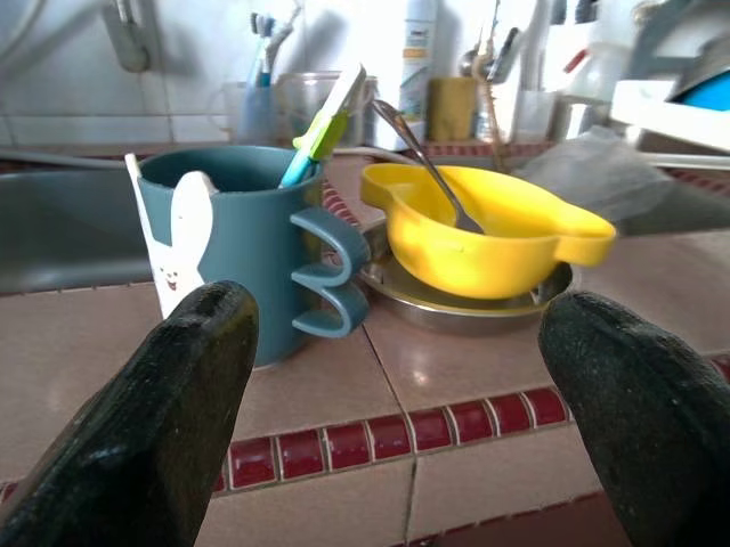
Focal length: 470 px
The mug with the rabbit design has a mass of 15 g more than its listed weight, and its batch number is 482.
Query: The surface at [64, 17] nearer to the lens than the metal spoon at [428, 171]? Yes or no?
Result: no
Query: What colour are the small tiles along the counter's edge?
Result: The small tiles along the edge are dark red.
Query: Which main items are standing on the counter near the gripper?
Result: A mug holding a toothbrush-like item, and a bowl with a spoon on a metal dish
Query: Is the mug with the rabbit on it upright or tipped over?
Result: Upright
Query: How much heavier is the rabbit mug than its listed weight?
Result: 15 g
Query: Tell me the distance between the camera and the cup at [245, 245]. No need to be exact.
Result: around 18 cm
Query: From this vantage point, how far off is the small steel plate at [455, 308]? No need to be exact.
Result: around 23 cm
